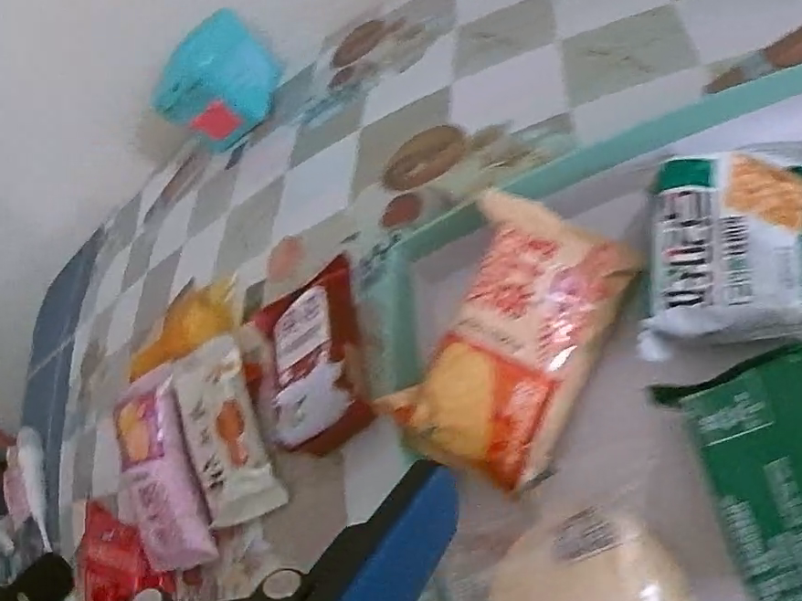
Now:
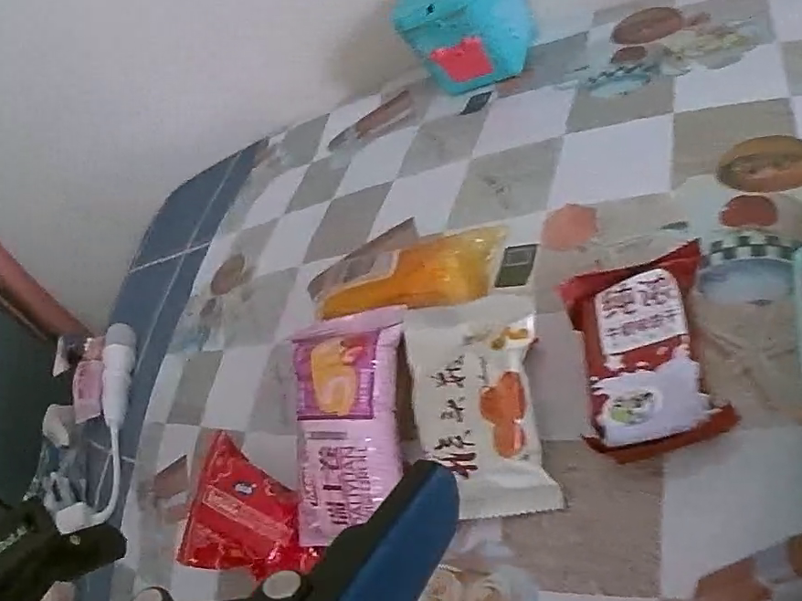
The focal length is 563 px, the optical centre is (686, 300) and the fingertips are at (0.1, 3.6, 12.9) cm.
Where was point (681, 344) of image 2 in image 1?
[323, 351]
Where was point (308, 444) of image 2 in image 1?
[132, 488]
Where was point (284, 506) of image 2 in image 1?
[136, 542]
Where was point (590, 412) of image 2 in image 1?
[274, 421]
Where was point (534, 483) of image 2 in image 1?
[265, 486]
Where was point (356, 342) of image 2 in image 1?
[144, 398]
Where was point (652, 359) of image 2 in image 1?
[307, 368]
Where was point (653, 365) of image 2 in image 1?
[307, 373]
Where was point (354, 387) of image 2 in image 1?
[147, 435]
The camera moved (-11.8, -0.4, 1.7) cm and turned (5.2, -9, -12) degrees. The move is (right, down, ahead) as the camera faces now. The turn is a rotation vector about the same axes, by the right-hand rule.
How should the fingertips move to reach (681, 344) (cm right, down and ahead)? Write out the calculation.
In image 1: (323, 351)
Lens distortion: too large to triangulate
Depth ≈ 19.8 cm
Right of the camera = (x - centre x) × depth / focal length = (681 - 686) × 19.8 / 563 = -0.2 cm
Down from the camera = (y - centre y) × depth / focal length = (344 - 300) × 19.8 / 563 = 1.5 cm
Offset = (right, down, depth) - fingertips = (-0.2, 1.5, 19.8) - (0.1, 3.6, 12.9) = (-0.3, -2.1, 6.9) cm
Between the fingers? no
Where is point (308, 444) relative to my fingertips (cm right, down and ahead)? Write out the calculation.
In image 1: (132, 488)
Lens distortion: too large to triangulate
Depth ≈ 19.0 cm
Right of the camera ≈ -15.7 cm
Down from the camera ≈ 6.0 cm
Offset = (right, down, depth) - fingertips = (-15.7, 6.0, 19.0) - (0.1, 3.6, 12.9) = (-15.8, 2.4, 6.1) cm
Between the fingers? no
